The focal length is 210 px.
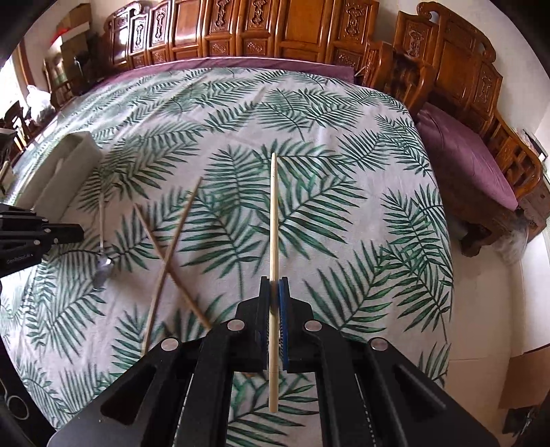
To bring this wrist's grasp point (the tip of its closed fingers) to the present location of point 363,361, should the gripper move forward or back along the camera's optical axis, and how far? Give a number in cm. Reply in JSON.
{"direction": "back", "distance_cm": 7.1}

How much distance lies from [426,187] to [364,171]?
100 mm

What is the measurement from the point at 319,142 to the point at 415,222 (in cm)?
15.6

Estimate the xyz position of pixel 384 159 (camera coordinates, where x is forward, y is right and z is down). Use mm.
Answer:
(250, 151, -100)

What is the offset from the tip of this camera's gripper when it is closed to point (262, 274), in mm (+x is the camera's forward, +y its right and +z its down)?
(40, -10, -3)

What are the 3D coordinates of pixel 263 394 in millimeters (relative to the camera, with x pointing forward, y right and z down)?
(122, -7, 118)

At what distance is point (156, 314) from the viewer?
0.147m

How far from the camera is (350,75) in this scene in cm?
68.8

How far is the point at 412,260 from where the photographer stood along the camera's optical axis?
178 millimetres

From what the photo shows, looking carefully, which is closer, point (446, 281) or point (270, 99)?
point (446, 281)

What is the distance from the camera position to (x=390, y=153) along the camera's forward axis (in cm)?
25.9

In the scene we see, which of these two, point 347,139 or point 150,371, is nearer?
point 150,371

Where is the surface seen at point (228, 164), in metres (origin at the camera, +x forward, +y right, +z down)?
(0.226, -0.051, -0.076)

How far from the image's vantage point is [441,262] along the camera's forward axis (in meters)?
0.177

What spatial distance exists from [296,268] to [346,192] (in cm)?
10.1

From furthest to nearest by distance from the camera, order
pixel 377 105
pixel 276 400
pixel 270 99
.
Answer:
1. pixel 377 105
2. pixel 270 99
3. pixel 276 400

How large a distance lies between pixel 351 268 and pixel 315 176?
0.105 m

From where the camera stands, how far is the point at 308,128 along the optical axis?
272 millimetres

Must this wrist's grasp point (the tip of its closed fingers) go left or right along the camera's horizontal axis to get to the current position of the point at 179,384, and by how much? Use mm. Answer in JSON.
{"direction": "left", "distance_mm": 31}

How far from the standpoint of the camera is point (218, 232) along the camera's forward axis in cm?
18.6

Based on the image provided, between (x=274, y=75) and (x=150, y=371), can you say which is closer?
(x=150, y=371)

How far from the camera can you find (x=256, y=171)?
8.82 inches

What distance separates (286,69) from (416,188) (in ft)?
2.516

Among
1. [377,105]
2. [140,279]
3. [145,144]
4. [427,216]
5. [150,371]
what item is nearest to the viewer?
[150,371]

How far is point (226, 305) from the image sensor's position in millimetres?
155

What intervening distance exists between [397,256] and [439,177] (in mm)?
559

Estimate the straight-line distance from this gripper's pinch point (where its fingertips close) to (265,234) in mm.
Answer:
68
